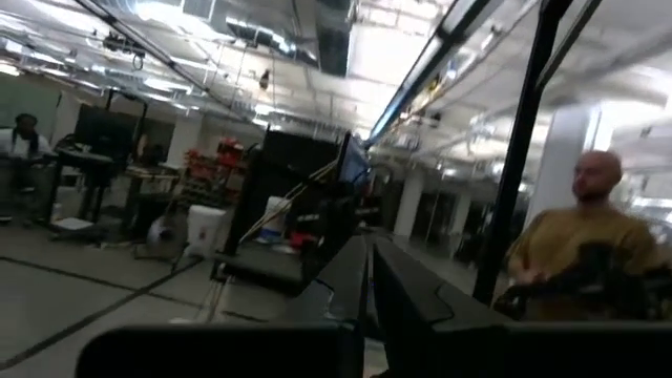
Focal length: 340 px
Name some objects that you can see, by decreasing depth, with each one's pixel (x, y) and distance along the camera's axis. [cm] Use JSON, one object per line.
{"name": "black monitor", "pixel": [107, 133], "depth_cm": 366.2}
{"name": "black panel", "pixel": [334, 44], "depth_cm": 332.1}
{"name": "black metal post", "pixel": [496, 265], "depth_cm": 73.9}

